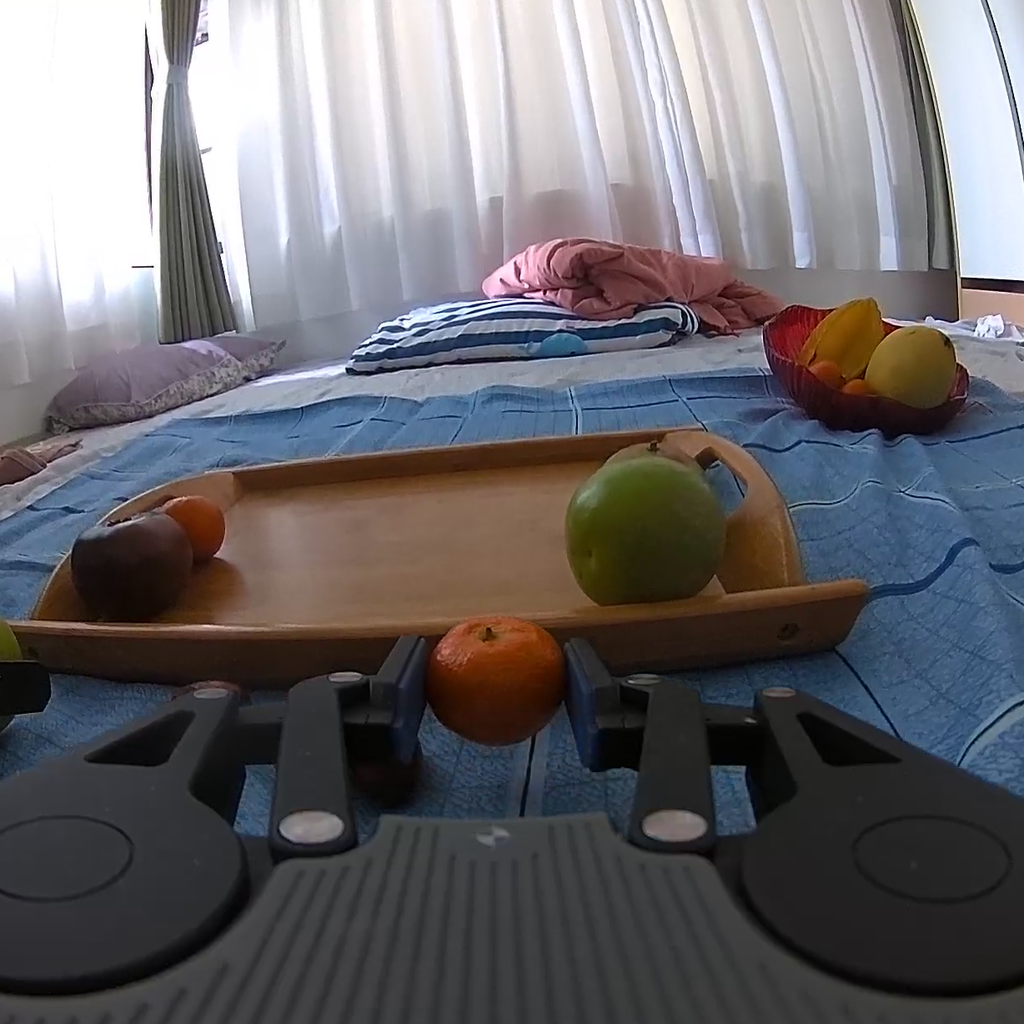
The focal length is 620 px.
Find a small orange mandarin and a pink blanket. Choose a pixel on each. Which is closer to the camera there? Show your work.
Small orange mandarin: at (495, 677), depth ≈ 11.9 cm
Pink blanket: at (620, 275), depth ≈ 117.9 cm
Depths: 11.9 < 117.9
Closer to the camera: small orange mandarin
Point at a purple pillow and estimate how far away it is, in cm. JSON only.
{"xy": [153, 379], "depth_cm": 128.4}
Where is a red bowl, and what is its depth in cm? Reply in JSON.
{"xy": [869, 411], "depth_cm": 46.4}
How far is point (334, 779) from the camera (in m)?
0.07
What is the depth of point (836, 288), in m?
1.57
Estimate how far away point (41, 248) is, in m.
1.14
